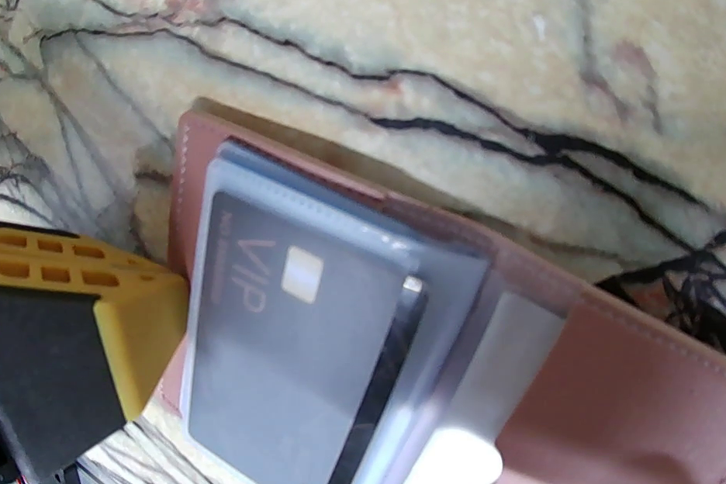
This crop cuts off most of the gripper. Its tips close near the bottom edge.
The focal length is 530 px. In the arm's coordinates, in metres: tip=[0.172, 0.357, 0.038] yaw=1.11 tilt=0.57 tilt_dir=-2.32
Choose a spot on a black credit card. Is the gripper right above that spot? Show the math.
Black credit card: pixel (288, 337)
Where the gripper would land: (371, 401)
Error right in the image ≈ -0.022 m
Error up in the image ≈ 0.010 m
Image right, in the arm's axes = (cos(yaw), sin(yaw)) = (cos(1.11), sin(1.11)) = (0.445, 0.896)
Image up, in the arm's axes = (-sin(yaw), cos(yaw)) = (-0.896, 0.445)
Move = error right × image right + error up × image up = -0.022 × (0.445, 0.896) + 0.010 × (-0.896, 0.445) = (-0.019, -0.015) m
Goal = tip + move = (0.172, 0.357) + (-0.019, -0.015) = (0.153, 0.342) m
Distance to move = √((-0.019)² + (-0.015)²) = 0.024 m
Lined up (within 0.02 m)? 0.024 ≥ 0.02, so no
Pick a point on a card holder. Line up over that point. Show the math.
Card holder: pixel (630, 430)
Where the gripper would land: (371, 401)
Error right in the image ≈ 0.058 m
Error up in the image ≈ 0.007 m (as if seen from straight overhead; perspective puts the point's pixel below the landing spot)
Image right, in the arm's axes = (cos(yaw), sin(yaw)) = (cos(1.11), sin(1.11)) = (0.445, 0.896)
Image up, in the arm's axes = (-sin(yaw), cos(yaw)) = (-0.896, 0.445)
Move = error right × image right + error up × image up = 0.058 × (0.445, 0.896) + 0.007 × (-0.896, 0.445) = (0.020, 0.055) m
Goal = tip + move = (0.172, 0.357) + (0.020, 0.055) = (0.192, 0.412) m
Distance to move = √(0.020² + 0.055²) = 0.059 m
Lined up already (within 0.02 m)? 0.059 ≥ 0.02, so no
